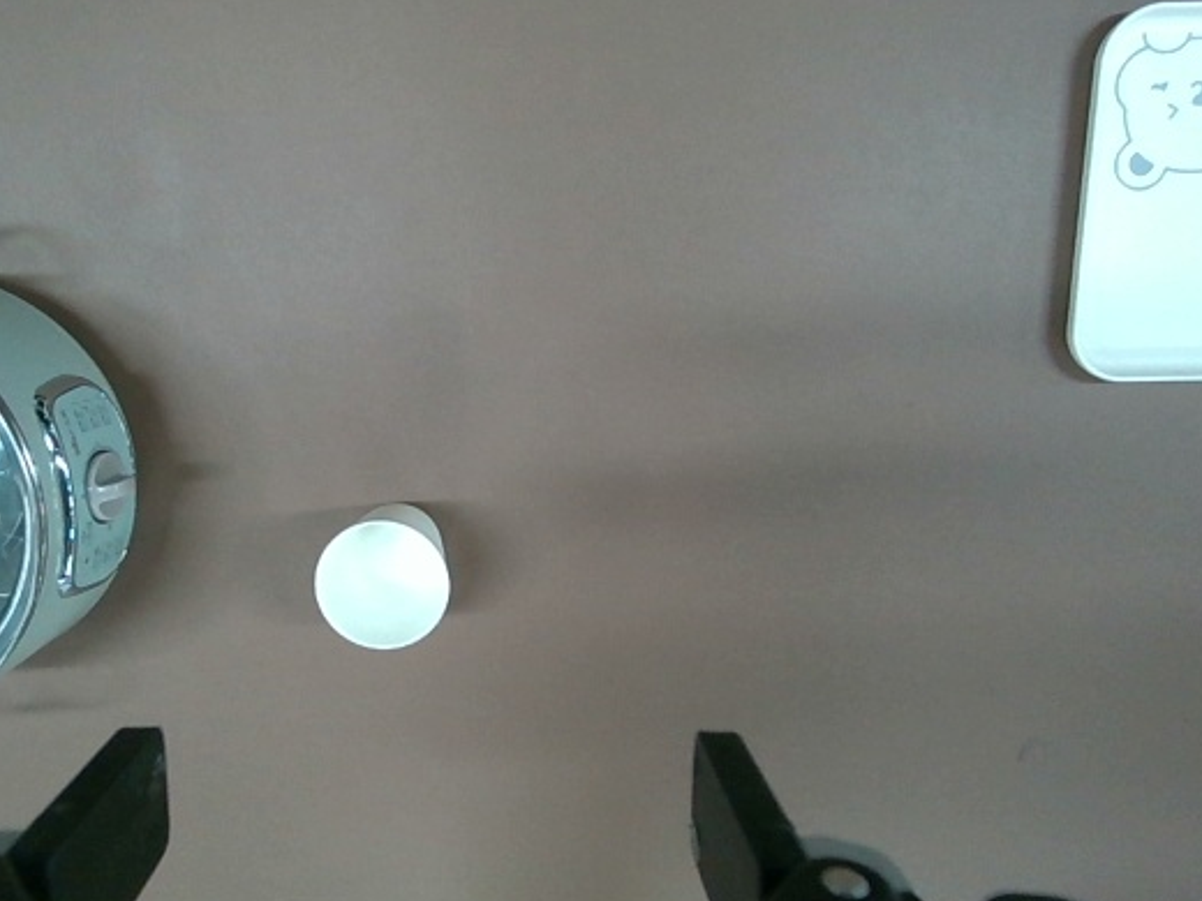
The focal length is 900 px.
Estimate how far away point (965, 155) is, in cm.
54.4
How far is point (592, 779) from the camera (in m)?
0.620
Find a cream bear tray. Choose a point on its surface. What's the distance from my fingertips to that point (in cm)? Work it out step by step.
Where the fingertips would meet: at (429, 780), depth ~ 16.4 cm
Cream bear tray: at (1154, 271), depth ~ 55.0 cm
Forward = object depth - fingertip depth = 55.0 - 16.4 = 38.6 cm
Right of the fingertips ~ 42.5 cm
Down from the fingertips ~ -16.8 cm
Straight-line distance = sqrt(forward**2 + right**2 + down**2) = sqrt(38.6**2 + 42.5**2 + (-16.8)**2) = 59.8 cm
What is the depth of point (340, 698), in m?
0.614
